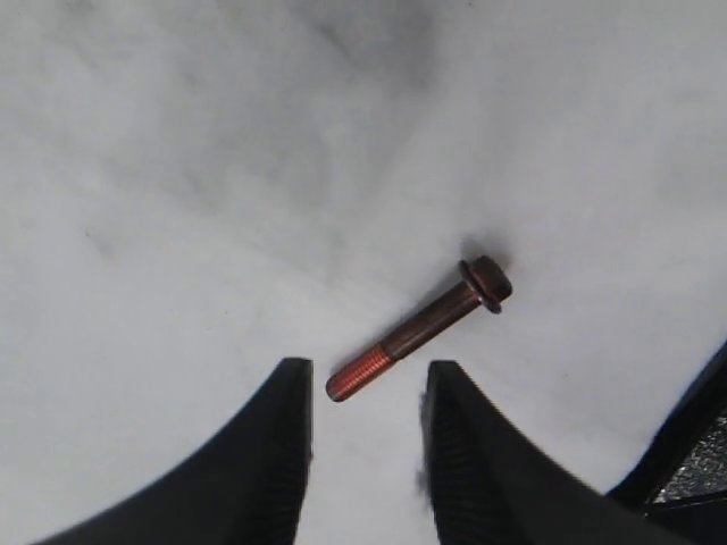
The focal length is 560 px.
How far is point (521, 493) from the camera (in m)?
0.070
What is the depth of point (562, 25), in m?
0.160
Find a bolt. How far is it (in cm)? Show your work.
Position in the image: (423, 328)
Endpoints: (347, 362), (504, 273)
Apparent size = sqrt((504 - 347)^2 + (362 - 273)^2) = 180 px
Real size ≈ 6.3 cm
Distance from the camera = focal length * real size / apparent size = 560 * 6.3 / 180 = 19.6 cm
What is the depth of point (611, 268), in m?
0.185
